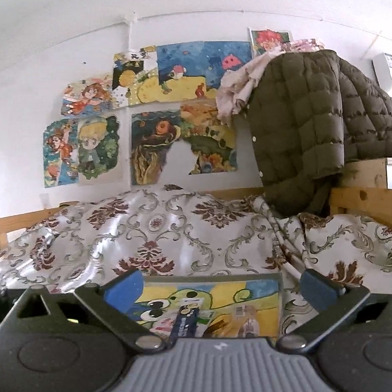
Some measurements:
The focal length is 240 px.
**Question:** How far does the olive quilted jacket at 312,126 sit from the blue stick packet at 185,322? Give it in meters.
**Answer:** 0.599

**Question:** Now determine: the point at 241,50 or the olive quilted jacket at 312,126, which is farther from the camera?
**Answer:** point at 241,50

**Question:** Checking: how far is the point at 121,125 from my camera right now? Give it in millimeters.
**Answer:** 1187

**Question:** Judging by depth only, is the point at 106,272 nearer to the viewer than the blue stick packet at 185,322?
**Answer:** no

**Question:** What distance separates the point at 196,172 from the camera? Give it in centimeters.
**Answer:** 118.2

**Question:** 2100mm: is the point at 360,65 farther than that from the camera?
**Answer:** no

